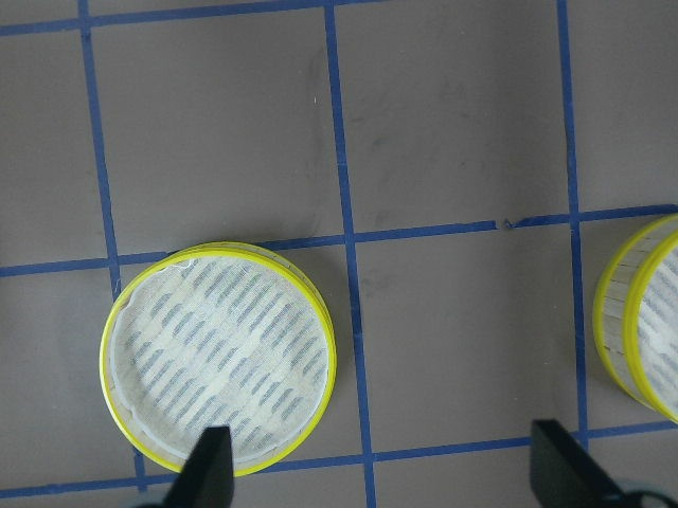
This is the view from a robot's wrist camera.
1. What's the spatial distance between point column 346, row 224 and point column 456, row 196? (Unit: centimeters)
Around 11.8 cm, point to point.
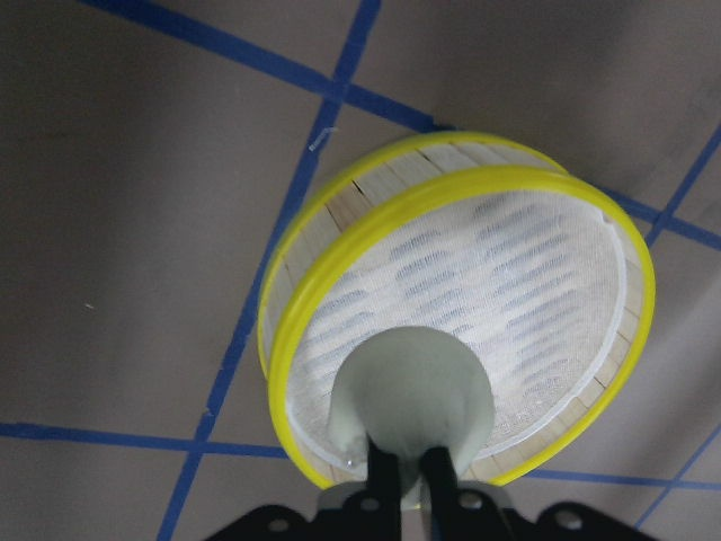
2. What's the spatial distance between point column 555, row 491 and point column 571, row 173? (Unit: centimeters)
Around 31.9 cm, point to point.
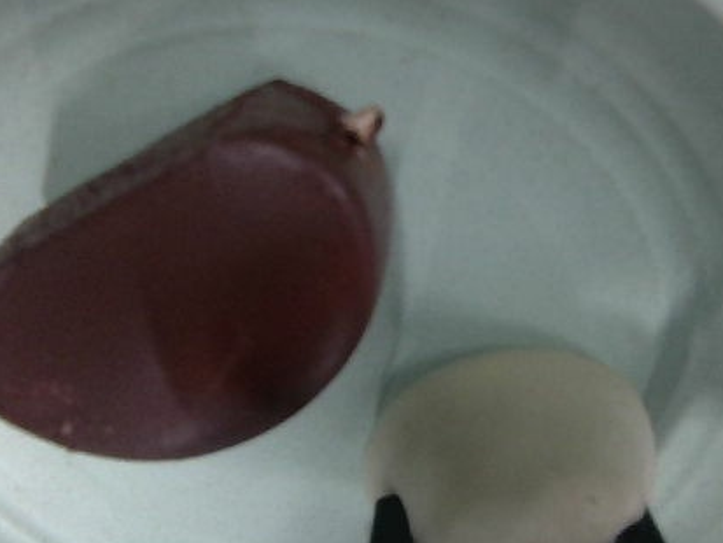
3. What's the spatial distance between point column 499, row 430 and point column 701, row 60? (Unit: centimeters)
Around 6.9 cm, point to point.
